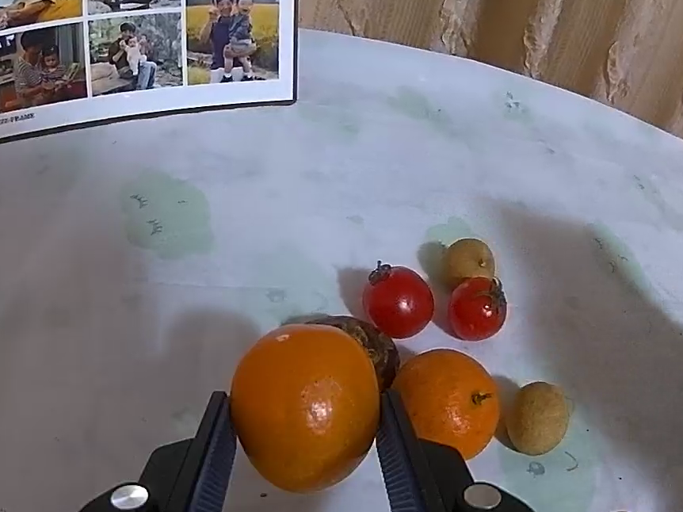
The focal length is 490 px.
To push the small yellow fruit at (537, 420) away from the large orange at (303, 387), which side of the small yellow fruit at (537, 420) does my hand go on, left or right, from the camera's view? left
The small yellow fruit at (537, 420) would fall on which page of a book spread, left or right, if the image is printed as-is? right
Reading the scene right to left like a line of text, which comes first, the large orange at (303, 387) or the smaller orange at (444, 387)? the smaller orange
